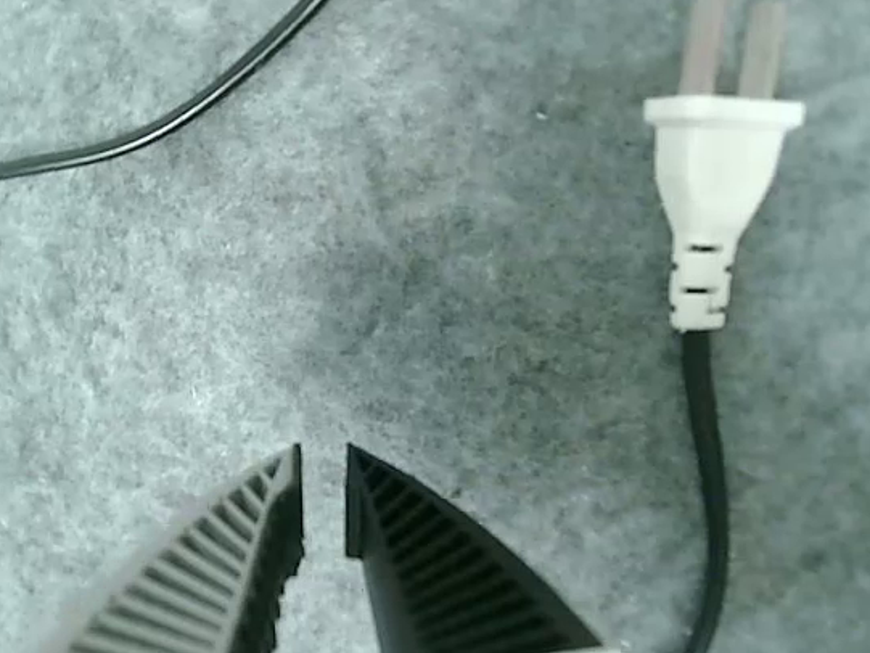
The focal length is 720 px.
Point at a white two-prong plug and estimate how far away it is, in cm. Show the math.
Position in the image: (719, 143)
Edge pixels: (656, 137), (770, 182)
Apparent size = sqrt((770 - 656)**2 + (182 - 137)**2) = 123 px
Physical size ~ 2.0 cm
Depth = focal length * physical size / apparent size = 720 * 2.0 / 123 = 11.7 cm
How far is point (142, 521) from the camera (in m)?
0.17
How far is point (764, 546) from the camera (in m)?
0.13
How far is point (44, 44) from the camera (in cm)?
16.8
